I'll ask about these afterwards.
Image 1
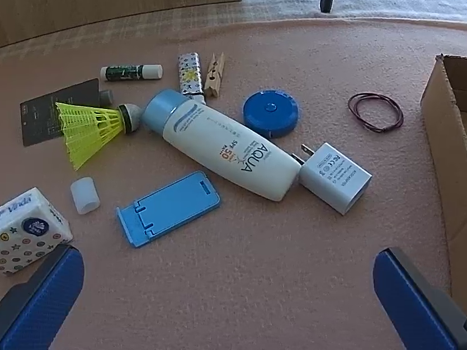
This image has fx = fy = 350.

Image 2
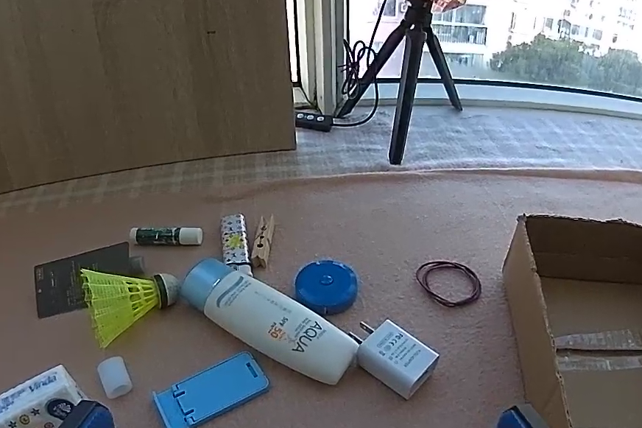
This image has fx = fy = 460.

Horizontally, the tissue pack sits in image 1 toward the left.
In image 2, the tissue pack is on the left.
